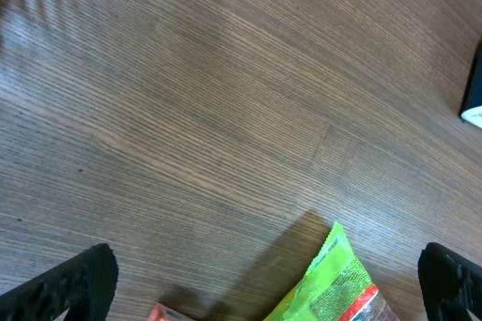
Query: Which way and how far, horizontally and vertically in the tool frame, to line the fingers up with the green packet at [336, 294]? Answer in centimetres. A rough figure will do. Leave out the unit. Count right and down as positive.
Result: (6, 15)
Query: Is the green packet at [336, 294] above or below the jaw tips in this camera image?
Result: below
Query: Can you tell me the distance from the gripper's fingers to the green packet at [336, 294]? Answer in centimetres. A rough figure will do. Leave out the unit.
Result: 19
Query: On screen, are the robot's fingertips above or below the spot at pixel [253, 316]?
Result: above
